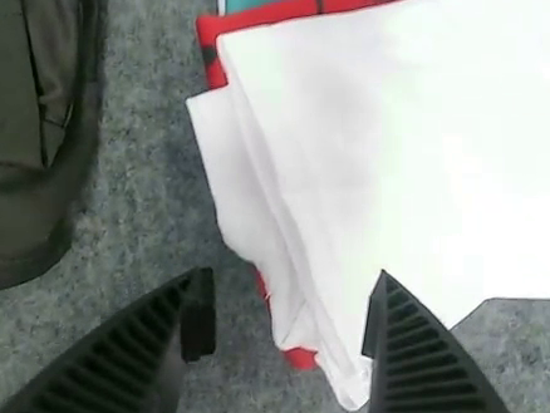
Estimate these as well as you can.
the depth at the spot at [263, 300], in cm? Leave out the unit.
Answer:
26.0
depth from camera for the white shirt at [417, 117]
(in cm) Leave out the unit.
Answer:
22.1
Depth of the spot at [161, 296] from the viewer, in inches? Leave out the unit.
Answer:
4.7
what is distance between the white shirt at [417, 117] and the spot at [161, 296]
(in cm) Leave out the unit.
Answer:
14.0
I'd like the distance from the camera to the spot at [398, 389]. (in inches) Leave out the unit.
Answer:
3.7
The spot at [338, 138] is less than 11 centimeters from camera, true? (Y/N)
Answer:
N
